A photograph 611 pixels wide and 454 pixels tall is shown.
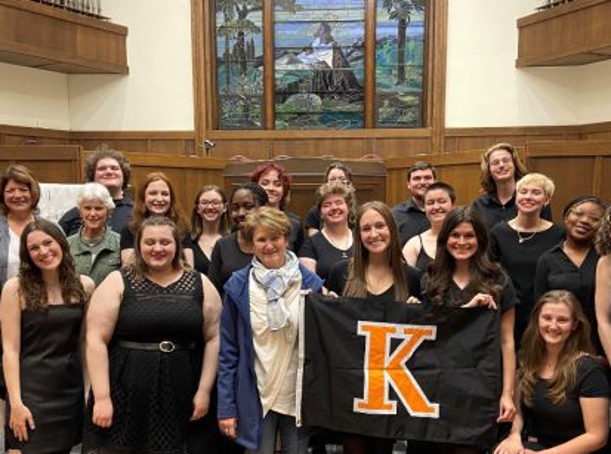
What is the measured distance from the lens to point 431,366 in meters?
2.83

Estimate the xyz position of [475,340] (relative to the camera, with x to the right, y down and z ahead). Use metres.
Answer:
(0.70, 0.47, 2.79)

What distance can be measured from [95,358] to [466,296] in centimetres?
152

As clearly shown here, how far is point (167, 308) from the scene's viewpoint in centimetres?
269

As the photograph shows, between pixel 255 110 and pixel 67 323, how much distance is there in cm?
755

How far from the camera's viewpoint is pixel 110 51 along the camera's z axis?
950 centimetres

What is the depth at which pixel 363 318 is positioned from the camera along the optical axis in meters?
2.82

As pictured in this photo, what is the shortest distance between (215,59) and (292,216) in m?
6.65

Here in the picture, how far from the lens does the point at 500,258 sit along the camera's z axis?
335 centimetres

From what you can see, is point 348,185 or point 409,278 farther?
point 348,185

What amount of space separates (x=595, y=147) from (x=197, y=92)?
561 cm

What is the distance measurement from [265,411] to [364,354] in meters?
0.48

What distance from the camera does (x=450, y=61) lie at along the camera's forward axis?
9477mm

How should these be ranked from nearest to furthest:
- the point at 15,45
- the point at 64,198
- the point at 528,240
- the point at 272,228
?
the point at 272,228 < the point at 528,240 < the point at 64,198 < the point at 15,45

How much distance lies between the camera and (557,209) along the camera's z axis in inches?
250

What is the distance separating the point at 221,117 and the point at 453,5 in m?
3.57

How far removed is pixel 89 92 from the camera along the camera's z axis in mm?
9858

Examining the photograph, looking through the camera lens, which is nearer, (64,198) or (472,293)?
(472,293)

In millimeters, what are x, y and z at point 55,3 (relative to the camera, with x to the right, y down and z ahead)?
(-3222, -2870, 8959)

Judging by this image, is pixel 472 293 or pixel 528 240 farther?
pixel 528 240

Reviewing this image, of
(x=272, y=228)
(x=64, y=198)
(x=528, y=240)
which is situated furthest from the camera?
(x=64, y=198)

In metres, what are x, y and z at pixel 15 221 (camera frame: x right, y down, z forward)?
(-1.44, -0.03, 3.39)

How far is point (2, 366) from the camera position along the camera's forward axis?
2.96m
